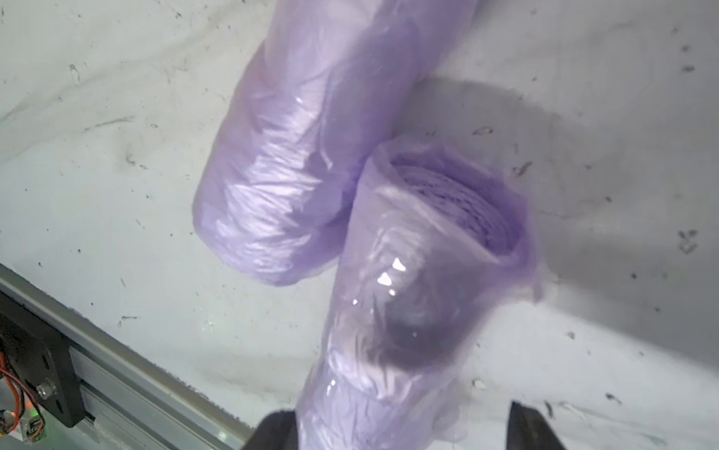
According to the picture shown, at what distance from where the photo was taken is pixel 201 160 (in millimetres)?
173

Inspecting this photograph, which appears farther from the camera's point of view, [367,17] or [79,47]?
[79,47]

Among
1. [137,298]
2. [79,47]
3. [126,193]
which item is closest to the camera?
[79,47]

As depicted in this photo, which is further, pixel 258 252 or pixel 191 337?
pixel 191 337

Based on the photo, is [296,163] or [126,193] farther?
[126,193]

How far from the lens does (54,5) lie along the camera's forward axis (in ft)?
0.613

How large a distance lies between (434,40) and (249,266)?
7.5 cm

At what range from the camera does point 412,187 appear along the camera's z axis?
9.6 cm

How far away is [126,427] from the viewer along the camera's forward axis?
309mm

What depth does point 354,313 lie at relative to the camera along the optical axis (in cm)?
10.8

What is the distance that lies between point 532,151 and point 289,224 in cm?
5.9

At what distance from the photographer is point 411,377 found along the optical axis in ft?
0.349

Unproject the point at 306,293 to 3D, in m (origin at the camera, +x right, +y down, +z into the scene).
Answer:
(-0.017, 0.021, 0.168)

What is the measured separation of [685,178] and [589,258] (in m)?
0.026

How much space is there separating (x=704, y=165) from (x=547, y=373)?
6.3 centimetres

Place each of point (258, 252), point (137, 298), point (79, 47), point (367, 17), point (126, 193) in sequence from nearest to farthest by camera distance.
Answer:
1. point (367, 17)
2. point (258, 252)
3. point (79, 47)
4. point (126, 193)
5. point (137, 298)

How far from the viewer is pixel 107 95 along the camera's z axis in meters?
0.190

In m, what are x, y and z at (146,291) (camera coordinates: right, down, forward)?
(-0.097, 0.027, 0.234)

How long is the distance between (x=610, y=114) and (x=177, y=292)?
0.187 metres

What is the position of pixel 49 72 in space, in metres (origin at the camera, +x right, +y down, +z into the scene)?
(-0.130, -0.061, 0.208)

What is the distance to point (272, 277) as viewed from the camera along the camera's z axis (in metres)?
0.131

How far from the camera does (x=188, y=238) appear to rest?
0.196 meters
